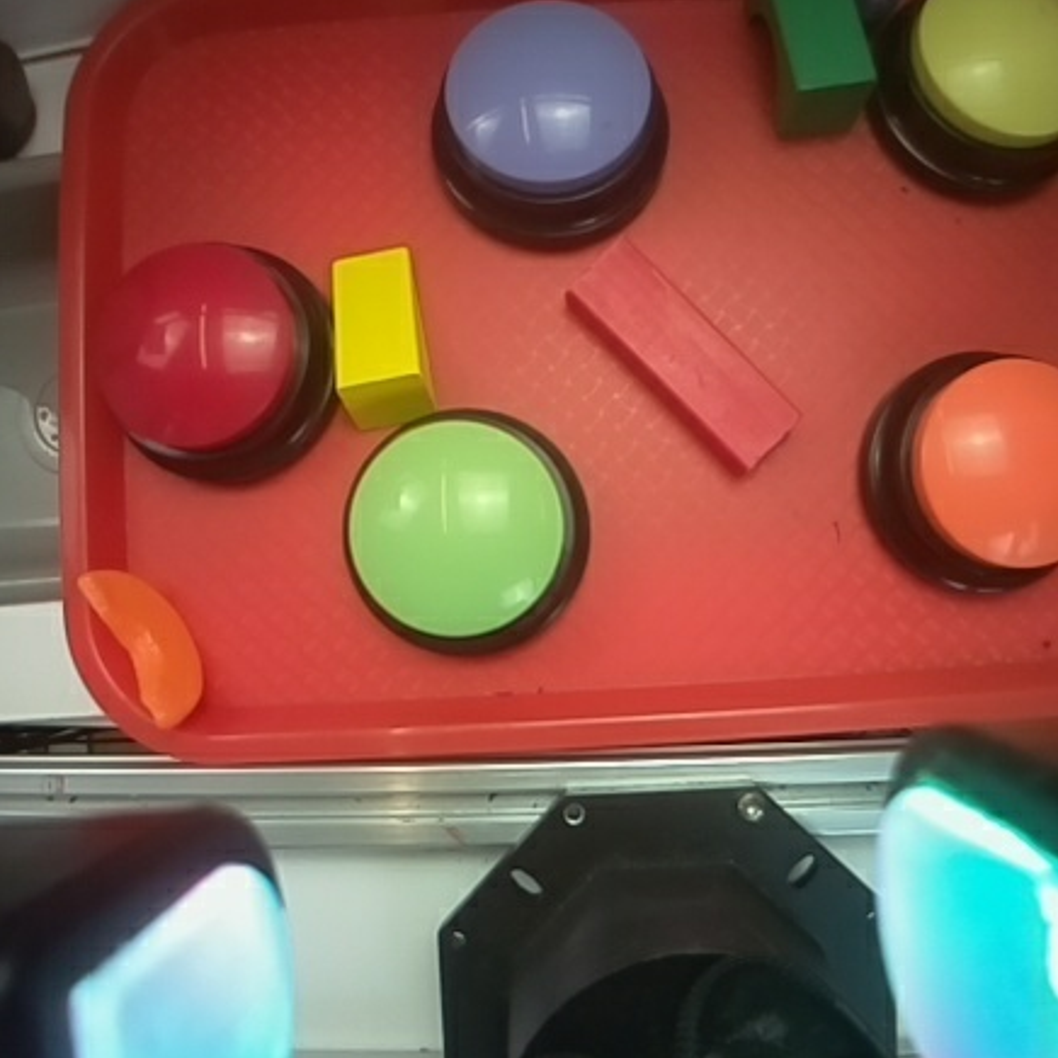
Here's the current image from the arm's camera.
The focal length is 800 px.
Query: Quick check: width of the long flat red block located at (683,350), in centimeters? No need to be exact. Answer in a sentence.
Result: The long flat red block located at (683,350) is approximately 3 centimeters in width.
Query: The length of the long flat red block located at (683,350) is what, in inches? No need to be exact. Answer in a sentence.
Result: The longest visible dimension of the long flat red block located at (683,350) is 3 inches.
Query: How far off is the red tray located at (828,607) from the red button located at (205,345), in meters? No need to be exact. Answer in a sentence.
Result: The 3D distance between the red button located at (205,345) and the red tray located at (828,607) comes to 0.23 meters.
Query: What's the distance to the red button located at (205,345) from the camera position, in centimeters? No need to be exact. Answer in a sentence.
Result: The red button located at (205,345) appears at a camera distance of 26 centimeters.
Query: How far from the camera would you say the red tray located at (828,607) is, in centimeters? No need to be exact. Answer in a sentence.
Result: The estimated depth of the red tray located at (828,607) from the camera is 29 centimeters.
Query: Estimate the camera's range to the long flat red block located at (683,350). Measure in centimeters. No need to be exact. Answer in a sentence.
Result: The depth of the long flat red block located at (683,350) is 28 centimeters.
